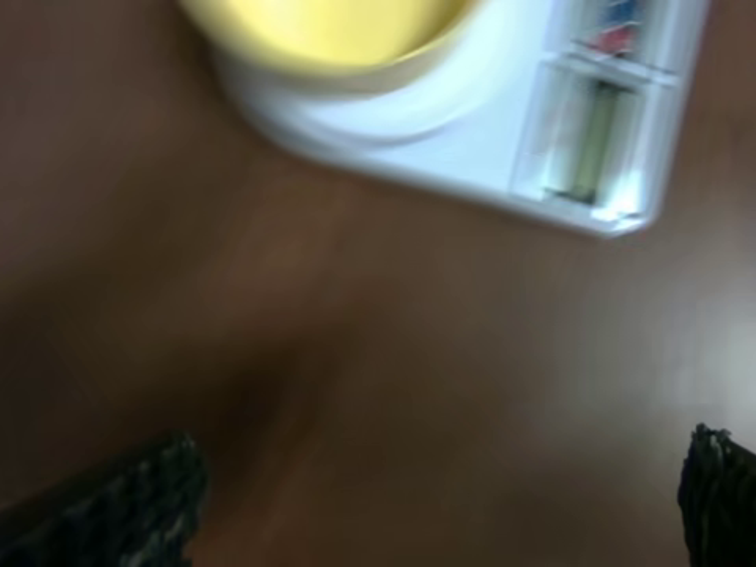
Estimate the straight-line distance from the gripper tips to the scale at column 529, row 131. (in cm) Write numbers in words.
eighteen centimetres

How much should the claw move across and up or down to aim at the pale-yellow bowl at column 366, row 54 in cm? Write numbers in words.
left four centimetres, up six centimetres

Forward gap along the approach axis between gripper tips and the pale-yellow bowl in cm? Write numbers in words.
eighteen centimetres

